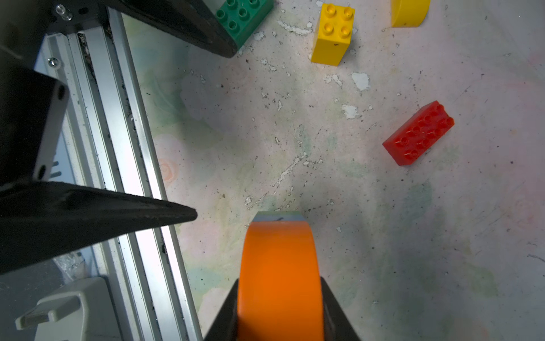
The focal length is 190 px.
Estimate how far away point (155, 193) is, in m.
0.219
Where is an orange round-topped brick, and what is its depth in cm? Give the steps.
Position in the image: (279, 304)
Edge pixels: (239, 280), (320, 280)
Span in the image = 320 - 239 = 81 px
Physical span ≈ 3.2 cm
Depth = focal length · physical span / span in the image = 190 · 3.2 / 81 = 7.5 cm
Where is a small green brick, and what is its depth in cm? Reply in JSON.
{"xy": [241, 14], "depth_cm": 19.9}
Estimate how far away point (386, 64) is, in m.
0.225
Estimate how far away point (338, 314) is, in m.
0.069
